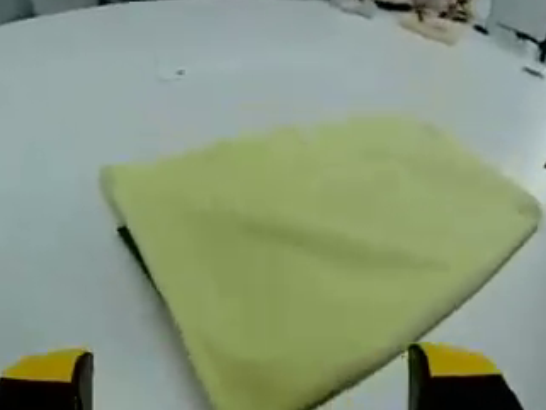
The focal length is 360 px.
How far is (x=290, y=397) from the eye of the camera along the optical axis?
164 mm

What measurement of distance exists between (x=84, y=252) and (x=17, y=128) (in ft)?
0.68

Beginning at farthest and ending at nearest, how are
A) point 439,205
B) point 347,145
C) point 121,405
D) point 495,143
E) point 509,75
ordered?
point 509,75 → point 495,143 → point 347,145 → point 439,205 → point 121,405

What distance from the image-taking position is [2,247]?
197 millimetres

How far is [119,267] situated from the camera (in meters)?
0.21

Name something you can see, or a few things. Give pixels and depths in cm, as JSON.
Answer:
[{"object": "white table", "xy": [34, 142], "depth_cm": 29.2}]

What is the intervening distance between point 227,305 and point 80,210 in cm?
13.1

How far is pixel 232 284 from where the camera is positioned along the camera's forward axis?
211 millimetres

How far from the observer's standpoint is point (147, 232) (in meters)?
0.23

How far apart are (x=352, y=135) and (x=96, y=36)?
1.674 ft

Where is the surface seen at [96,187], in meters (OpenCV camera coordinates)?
(-0.137, -0.013, 0.257)

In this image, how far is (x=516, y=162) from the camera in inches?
15.95

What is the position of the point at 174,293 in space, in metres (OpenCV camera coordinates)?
(-0.056, 0.051, 0.199)

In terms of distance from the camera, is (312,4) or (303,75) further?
(312,4)

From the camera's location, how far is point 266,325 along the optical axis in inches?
7.61

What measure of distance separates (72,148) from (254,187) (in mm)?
173

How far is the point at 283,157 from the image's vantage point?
12.33 inches

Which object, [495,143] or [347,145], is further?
[495,143]
